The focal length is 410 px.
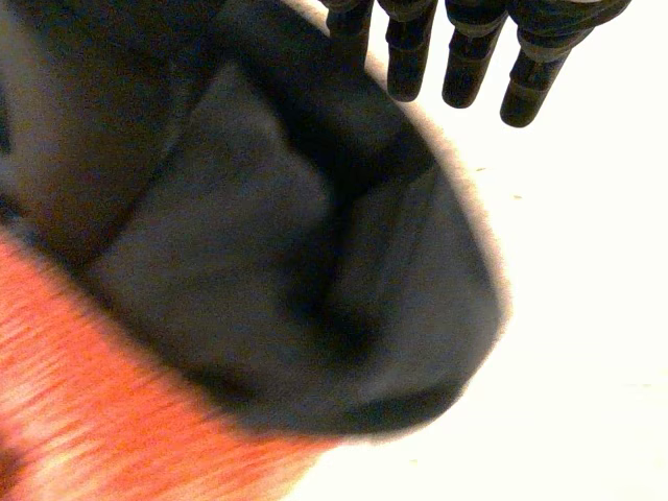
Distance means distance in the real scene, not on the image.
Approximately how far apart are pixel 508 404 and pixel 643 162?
12.63 inches

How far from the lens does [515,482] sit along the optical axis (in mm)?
481

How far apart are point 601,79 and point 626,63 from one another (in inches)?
1.28

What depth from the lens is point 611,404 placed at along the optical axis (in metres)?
0.473

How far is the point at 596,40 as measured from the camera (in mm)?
471

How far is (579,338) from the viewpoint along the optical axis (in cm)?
47.5

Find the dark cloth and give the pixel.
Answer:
[261,260]

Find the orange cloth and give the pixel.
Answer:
[84, 398]

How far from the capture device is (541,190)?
1.569 feet

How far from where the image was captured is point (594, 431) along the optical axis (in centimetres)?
47.4

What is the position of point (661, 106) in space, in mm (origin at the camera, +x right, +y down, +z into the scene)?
(378, -161, 466)

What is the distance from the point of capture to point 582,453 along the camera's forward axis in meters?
0.475

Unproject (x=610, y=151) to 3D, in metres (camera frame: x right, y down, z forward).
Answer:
(0.324, -0.110, 0.472)

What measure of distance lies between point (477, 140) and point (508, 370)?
273mm

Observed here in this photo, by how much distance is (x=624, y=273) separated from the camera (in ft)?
1.546

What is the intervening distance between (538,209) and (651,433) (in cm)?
28.9
